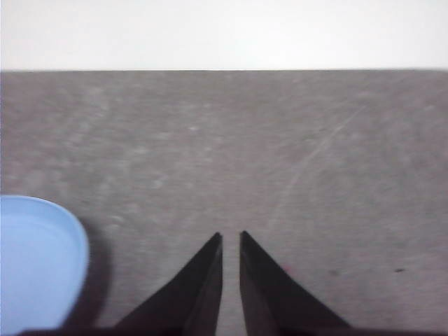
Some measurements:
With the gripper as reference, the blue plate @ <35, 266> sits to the left.
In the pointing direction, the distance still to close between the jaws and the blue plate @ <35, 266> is one hundred two millimetres.
